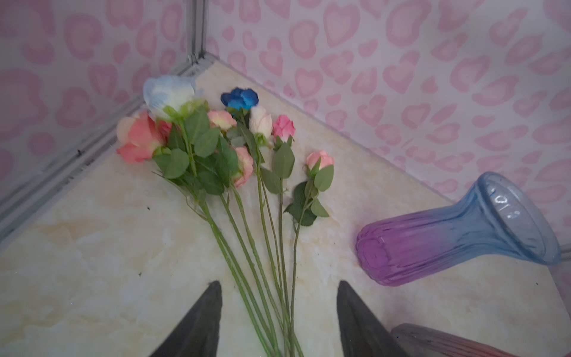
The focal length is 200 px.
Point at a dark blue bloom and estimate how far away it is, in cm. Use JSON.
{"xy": [239, 98], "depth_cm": 39.8}
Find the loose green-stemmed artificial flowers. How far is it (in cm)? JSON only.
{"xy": [240, 172], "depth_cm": 33.5}
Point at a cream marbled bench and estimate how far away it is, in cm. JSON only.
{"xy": [92, 262], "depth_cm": 24.5}
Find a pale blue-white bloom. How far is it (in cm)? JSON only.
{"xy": [168, 93], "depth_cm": 28.4}
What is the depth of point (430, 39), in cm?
37.8
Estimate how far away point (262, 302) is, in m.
0.272
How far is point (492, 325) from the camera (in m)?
0.418
